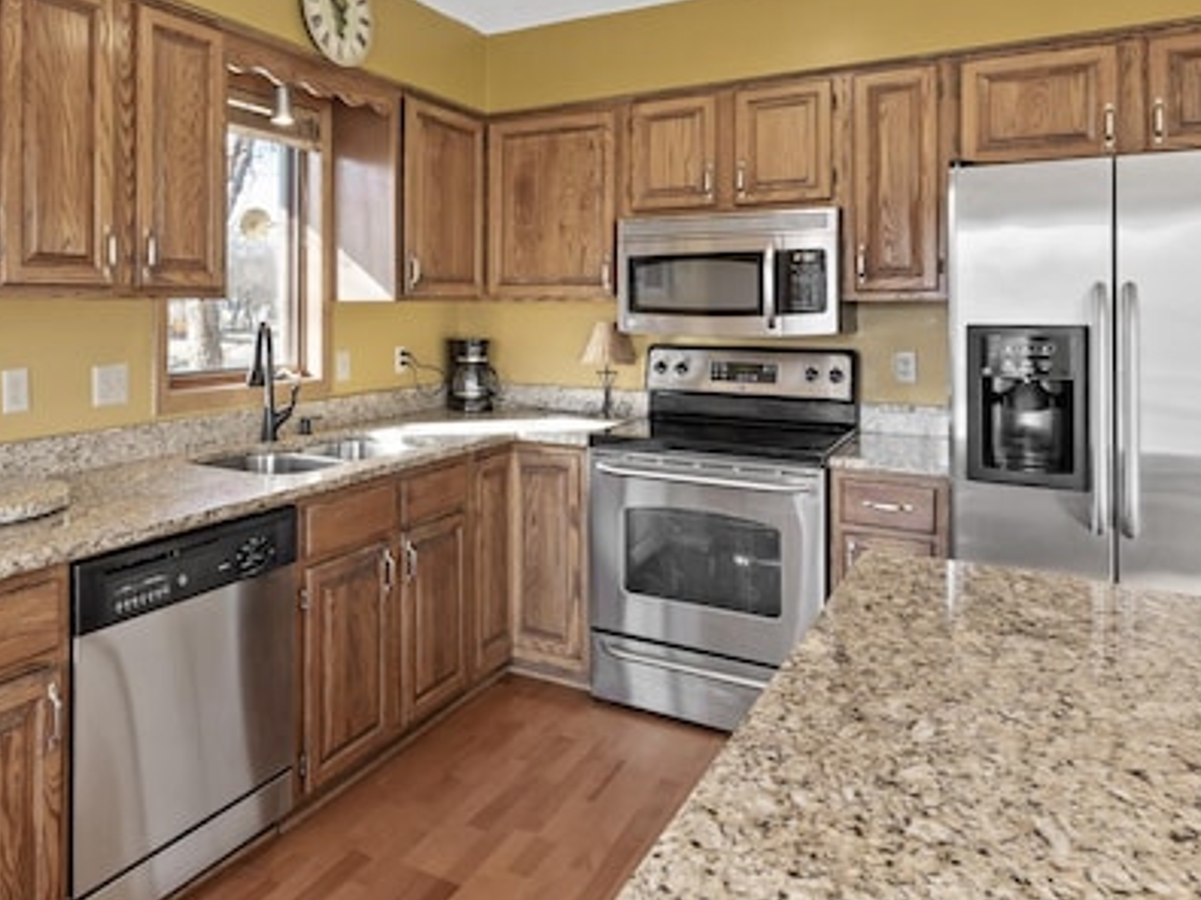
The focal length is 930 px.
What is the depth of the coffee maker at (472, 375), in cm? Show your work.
Edge pixels: (472, 336), (472, 413)
Actual span ≈ 34.0 cm
Apparent span = 413 - 336 = 77 px
Distance = focal length · actual span / apparent span = 930 · 34.0 / 77 = 410.6 cm
